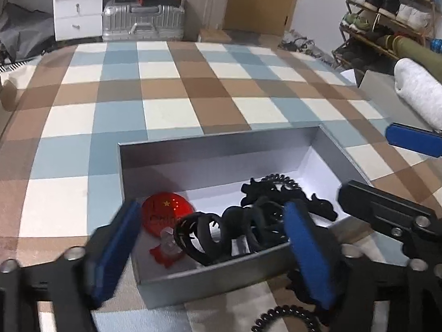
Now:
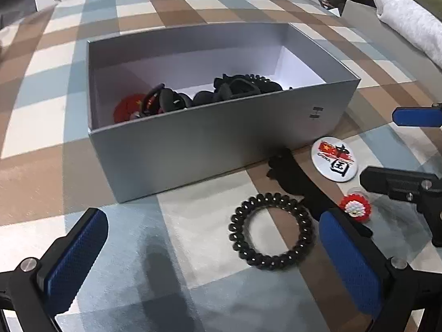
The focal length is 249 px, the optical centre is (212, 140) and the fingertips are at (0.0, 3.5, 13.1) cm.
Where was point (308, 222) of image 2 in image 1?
[317, 330]
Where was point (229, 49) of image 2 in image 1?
[258, 152]
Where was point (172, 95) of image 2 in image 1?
[206, 220]
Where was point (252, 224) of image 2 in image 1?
[269, 331]
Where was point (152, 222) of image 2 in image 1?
[179, 330]
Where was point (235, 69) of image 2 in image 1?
[262, 170]
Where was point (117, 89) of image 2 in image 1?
[145, 187]
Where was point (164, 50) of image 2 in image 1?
[194, 155]
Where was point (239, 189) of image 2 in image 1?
[260, 299]
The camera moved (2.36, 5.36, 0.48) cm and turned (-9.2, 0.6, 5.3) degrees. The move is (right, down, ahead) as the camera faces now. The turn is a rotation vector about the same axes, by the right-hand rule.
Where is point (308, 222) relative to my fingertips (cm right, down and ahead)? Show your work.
In image 1: (317, 330)
Lens distortion: too large to triangulate
Depth ~ 14.2 cm
Right of the camera ~ 6.0 cm
Down from the camera ~ 5.1 cm
Offset = (right, down, depth) - fingertips = (6.0, 5.1, 14.2) - (0.0, 3.5, 13.1) = (6.0, 1.6, 1.1) cm
Is that point where the fingertips would close? no
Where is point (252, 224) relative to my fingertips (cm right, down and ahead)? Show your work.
In image 1: (269, 331)
Lens distortion: too large to triangulate
Depth ~ 14.7 cm
Right of the camera ~ 2.5 cm
Down from the camera ~ 5.2 cm
Offset = (right, down, depth) - fingertips = (2.5, 5.2, 14.7) - (0.0, 3.5, 13.1) = (2.5, 1.7, 1.6) cm
Is that point where the fingertips would close? no
